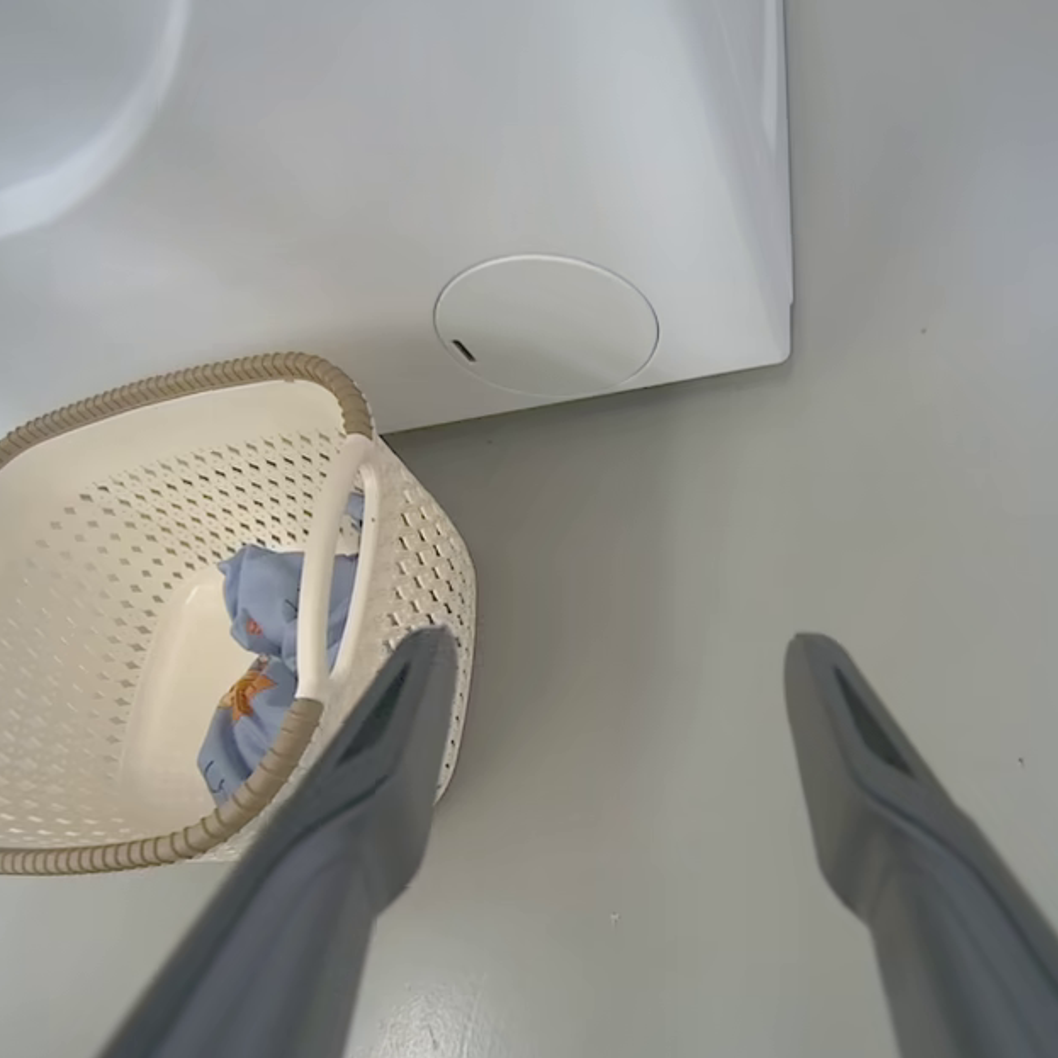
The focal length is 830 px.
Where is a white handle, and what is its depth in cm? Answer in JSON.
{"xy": [316, 573], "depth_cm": 28.7}
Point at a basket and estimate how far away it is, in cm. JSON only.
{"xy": [22, 776], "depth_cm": 44.3}
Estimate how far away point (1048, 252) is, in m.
0.404
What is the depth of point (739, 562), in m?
0.399
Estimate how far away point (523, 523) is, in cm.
45.7
